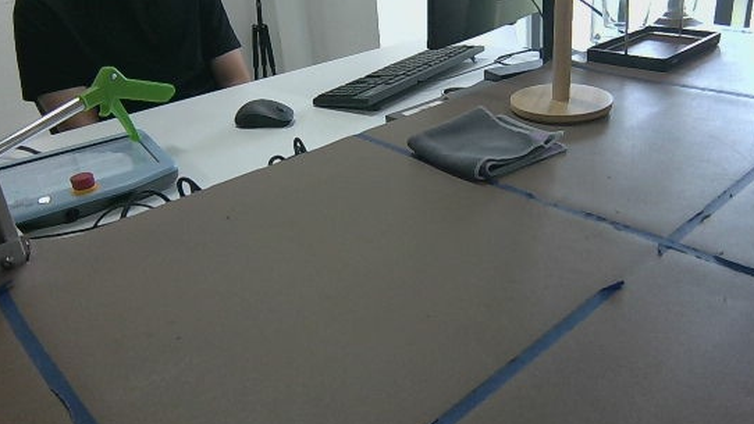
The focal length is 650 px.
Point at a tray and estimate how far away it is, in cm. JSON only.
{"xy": [655, 47], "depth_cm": 102.5}
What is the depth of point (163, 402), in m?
0.38
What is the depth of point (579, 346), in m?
0.41
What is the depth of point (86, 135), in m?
1.06
